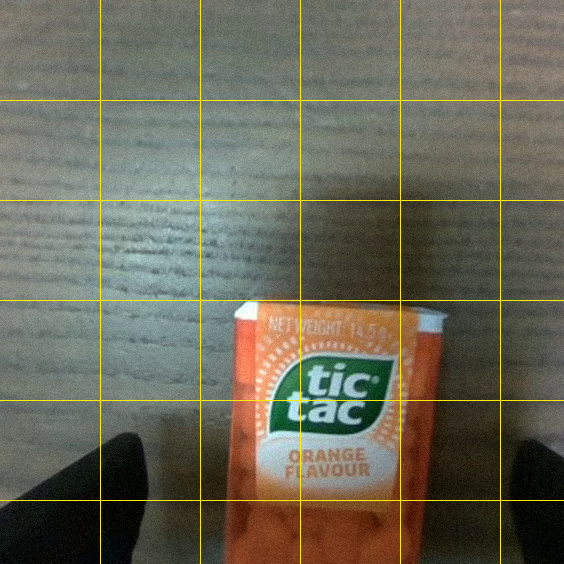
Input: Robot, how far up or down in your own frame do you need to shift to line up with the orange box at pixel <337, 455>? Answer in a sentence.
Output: To bring the jaws onto the orange box at pixel <337, 455> vertically in the wrist view, the gripper should travel 0.7 in up.
